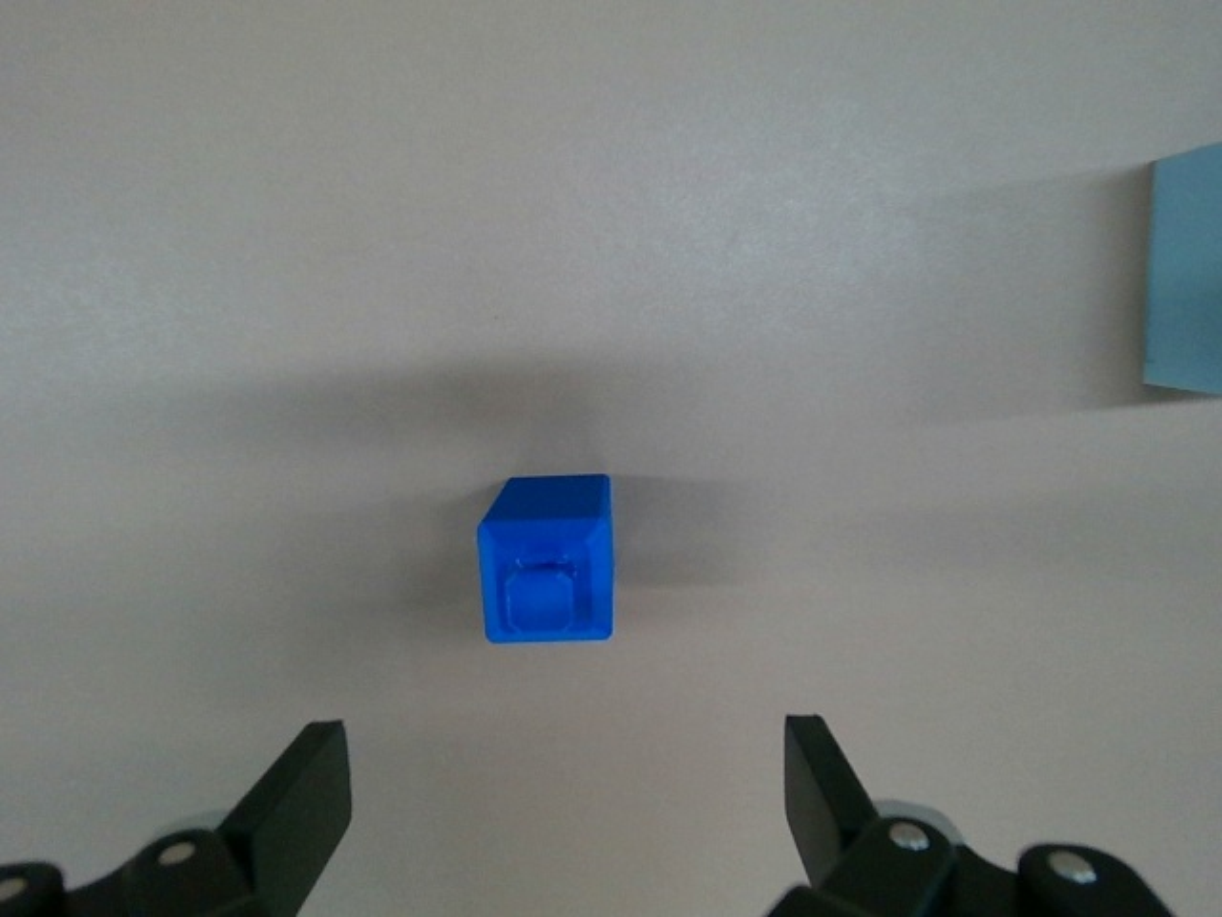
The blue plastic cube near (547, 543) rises 3.1 inches from the table.
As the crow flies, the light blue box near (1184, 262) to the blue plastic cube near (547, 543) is 10.4 inches.
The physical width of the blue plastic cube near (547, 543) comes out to 1.8 inches.
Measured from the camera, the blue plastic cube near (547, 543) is 10.0 inches away.
